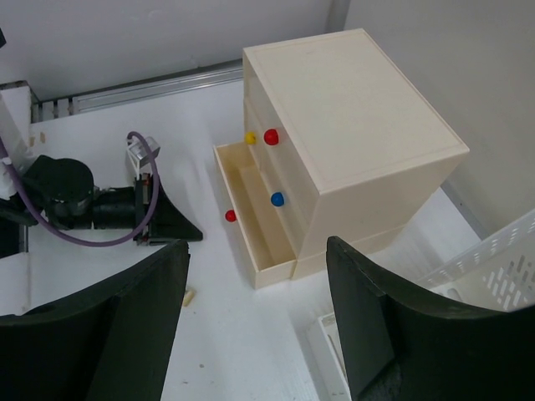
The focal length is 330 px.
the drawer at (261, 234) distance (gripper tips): 38.5 centimetres
